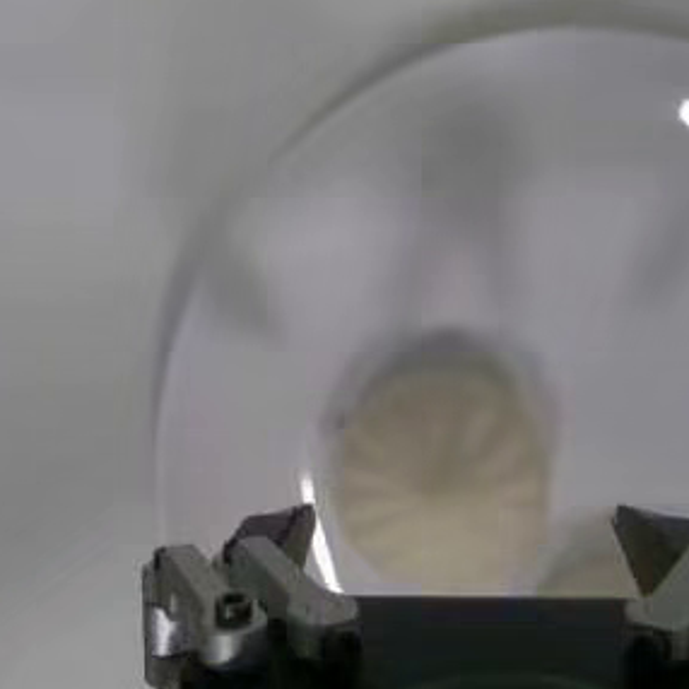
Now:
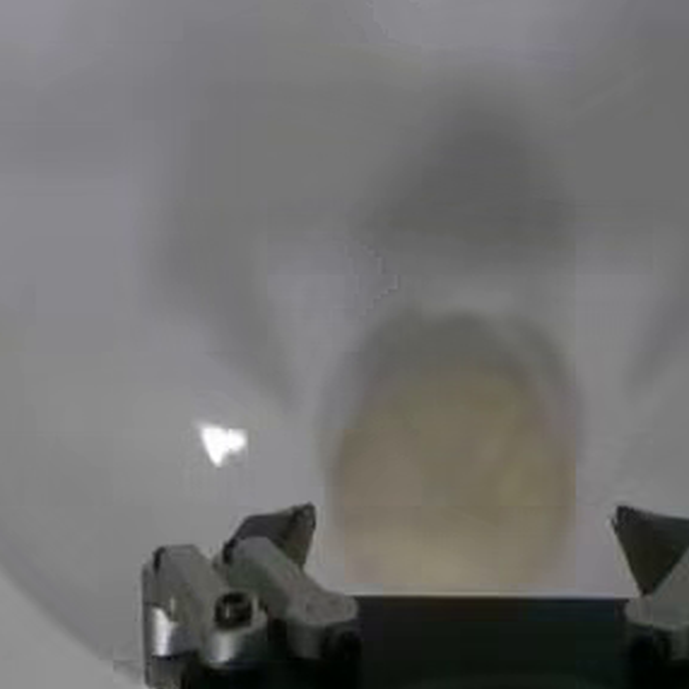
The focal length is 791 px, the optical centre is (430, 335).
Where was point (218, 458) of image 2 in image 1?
hidden
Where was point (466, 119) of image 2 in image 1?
[624, 347]
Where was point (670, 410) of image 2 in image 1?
out of view
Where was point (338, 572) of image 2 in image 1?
out of view
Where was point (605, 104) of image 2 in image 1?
out of view
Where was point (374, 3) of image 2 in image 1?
[550, 254]
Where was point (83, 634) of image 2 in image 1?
out of view
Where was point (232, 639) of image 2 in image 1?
on the gripper
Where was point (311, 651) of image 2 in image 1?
on the gripper
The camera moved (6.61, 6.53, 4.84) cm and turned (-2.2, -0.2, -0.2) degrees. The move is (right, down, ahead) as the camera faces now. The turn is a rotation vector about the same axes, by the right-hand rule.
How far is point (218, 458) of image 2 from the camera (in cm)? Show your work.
Same point in image 1: hidden, so can't triangulate
Depth by eye ≈ 26.3 cm
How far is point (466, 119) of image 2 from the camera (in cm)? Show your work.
Same point in image 1: (624, 347)
Lens distortion: small
Without the rotation = (624, 347) rotated by (2.2, 0.2, 0.2) degrees = (627, 317)
Disparity in y = 317 - 119 = 198 px
Pixels from centre = 317 - 335 = -18 px
Depth = (focal length × move down - pixels from centre × move ahead) / disparity = (791 × 6.53 - (-18) × 4.84) / 198 = (5165.23 - (-87.12)) / 198 = 5252.35 / 198 = 26.5 cm
